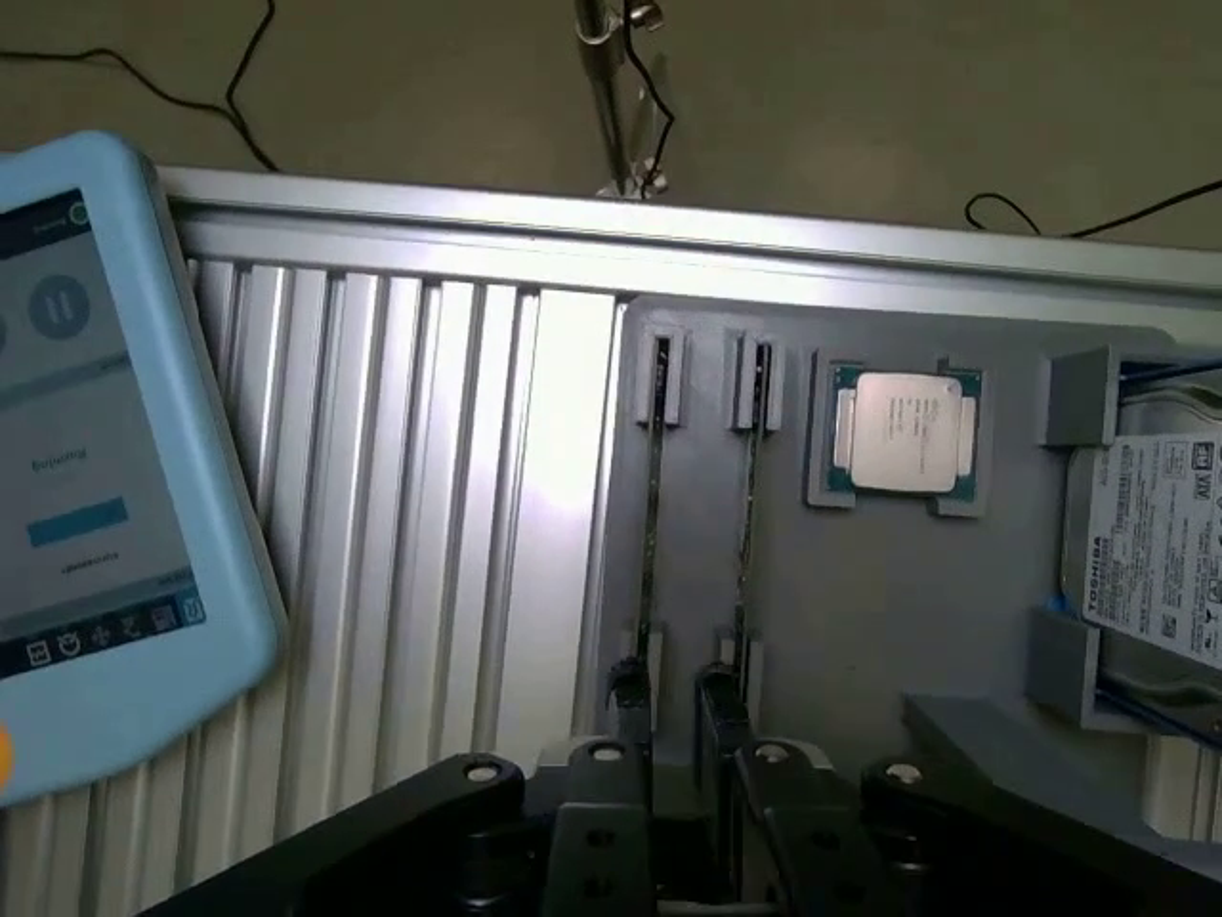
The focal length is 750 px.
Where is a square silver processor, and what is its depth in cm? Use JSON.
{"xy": [902, 436], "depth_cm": 26.7}
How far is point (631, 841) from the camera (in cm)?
8.2
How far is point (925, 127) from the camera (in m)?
1.132
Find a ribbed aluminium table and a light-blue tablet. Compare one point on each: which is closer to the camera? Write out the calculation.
Ribbed aluminium table: pixel (442, 497), depth ~ 30.3 cm
Light-blue tablet: pixel (96, 461), depth ~ 27.2 cm
Compare the depths: 27.2 < 30.3
Closer to the camera: light-blue tablet
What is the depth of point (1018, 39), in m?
1.124
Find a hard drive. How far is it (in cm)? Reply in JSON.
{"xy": [1156, 554], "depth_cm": 21.7}
